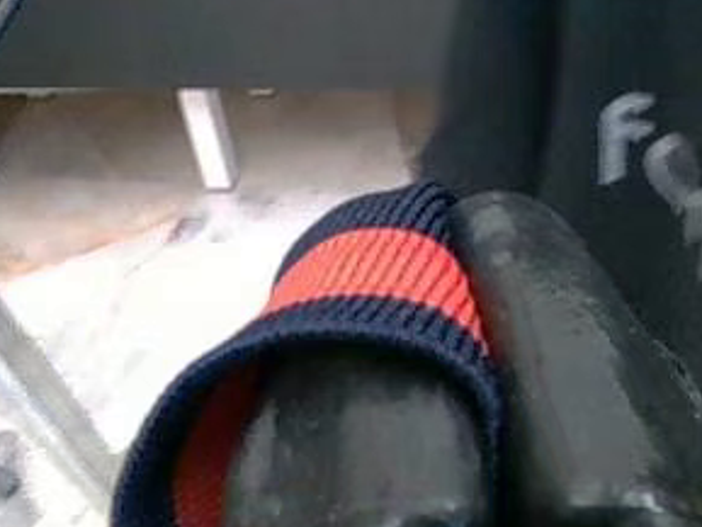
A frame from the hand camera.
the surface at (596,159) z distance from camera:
14.9 inches
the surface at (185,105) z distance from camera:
50.0 inches
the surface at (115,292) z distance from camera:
48.9 inches
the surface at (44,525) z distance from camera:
38.5 inches
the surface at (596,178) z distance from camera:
15.0 inches
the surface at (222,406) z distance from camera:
2.6 inches
